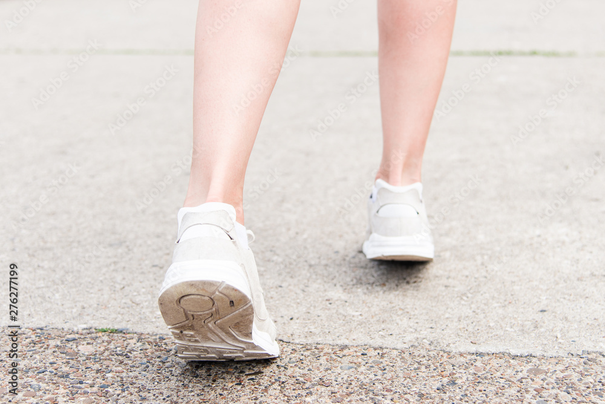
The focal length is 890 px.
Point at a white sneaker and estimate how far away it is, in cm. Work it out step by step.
Location: (216, 290)
Edge pixels: (199, 205), (229, 359)
Size in the image = sqrt((229 - 199)**2 + (359 - 205)**2) = 157 px
Physical size ~ 15.5 cm
Distance = focal length * physical size / size in the image = 890 * 15.5 / 157 = 87.9 cm
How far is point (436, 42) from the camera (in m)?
1.13
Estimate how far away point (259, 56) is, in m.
0.93
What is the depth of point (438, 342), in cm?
102.2
